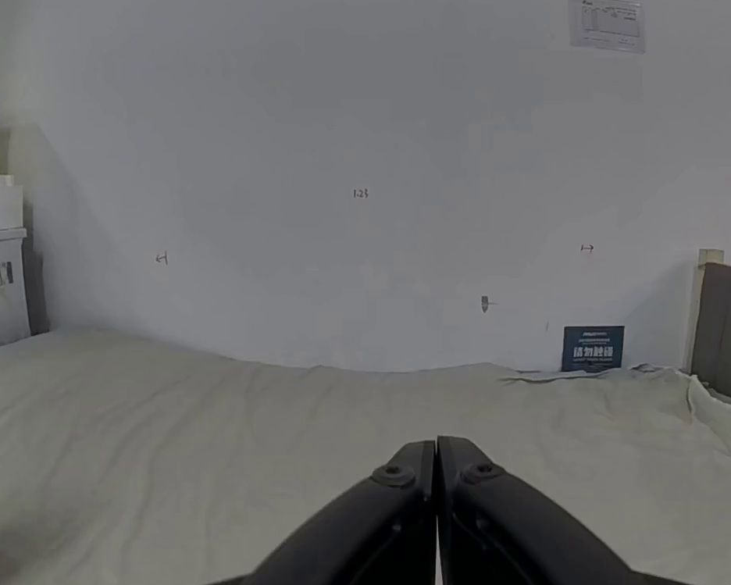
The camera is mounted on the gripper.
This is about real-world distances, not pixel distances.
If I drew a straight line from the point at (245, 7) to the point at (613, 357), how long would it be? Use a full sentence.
The 3D distance between the point at (245, 7) and the point at (613, 357) comes to 1.48 m.

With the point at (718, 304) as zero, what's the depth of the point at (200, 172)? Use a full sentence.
The difference in camera distance, the point at (200, 172) minus the point at (718, 304), is 0.42 m.

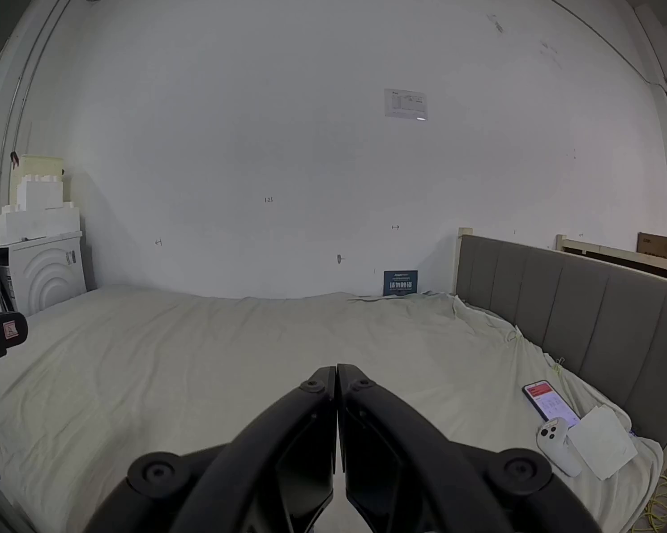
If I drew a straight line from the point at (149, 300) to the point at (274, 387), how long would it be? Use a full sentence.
The 3D distance between the point at (149, 300) and the point at (274, 387) comes to 0.89 m.

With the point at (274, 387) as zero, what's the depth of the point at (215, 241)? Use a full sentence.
The difference in camera distance, the point at (215, 241) minus the point at (274, 387), is 0.65 m.

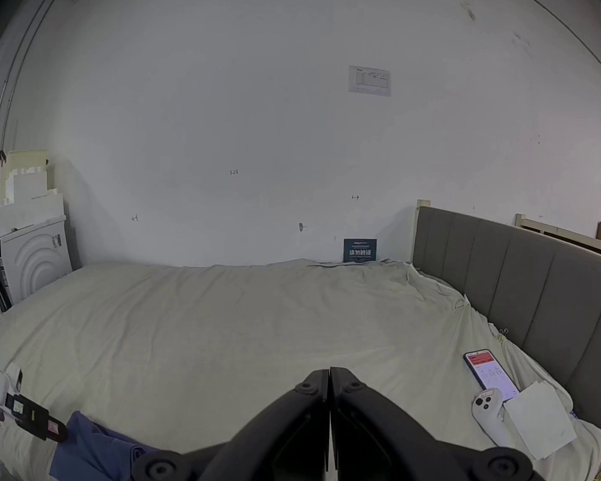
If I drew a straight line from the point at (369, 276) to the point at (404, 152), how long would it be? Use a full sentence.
The 3D distance between the point at (369, 276) and the point at (404, 152) comes to 0.68 m.

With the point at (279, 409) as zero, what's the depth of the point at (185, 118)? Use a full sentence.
The difference in camera distance, the point at (185, 118) minus the point at (279, 409), is 1.04 m.

